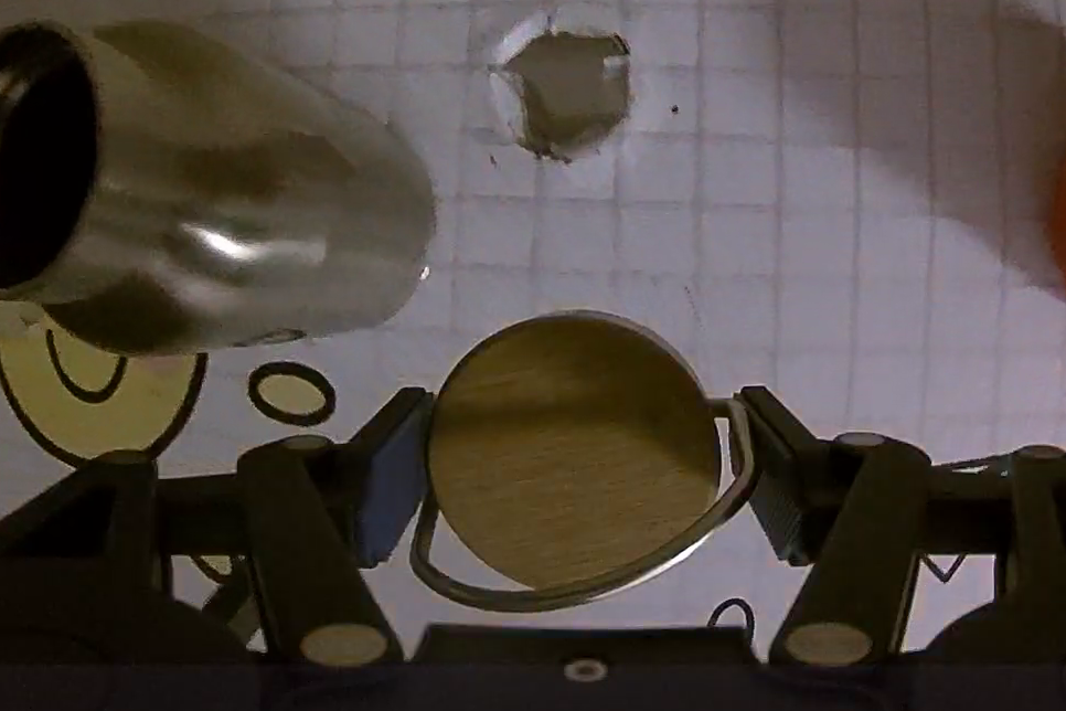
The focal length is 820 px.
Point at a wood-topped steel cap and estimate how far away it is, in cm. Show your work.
Location: (574, 463)
Opposite edges: (571, 606), (609, 316)
Apparent size = √((609 − 571)² + (606 − 316)²) = 292 px
Real size ≈ 4.8 cm
Distance from the camera = focal length × real size / apparent size = 820 × 4.8 / 292 = 13.5 cm
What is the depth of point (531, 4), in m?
0.252
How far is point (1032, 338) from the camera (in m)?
0.226
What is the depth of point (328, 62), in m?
0.259
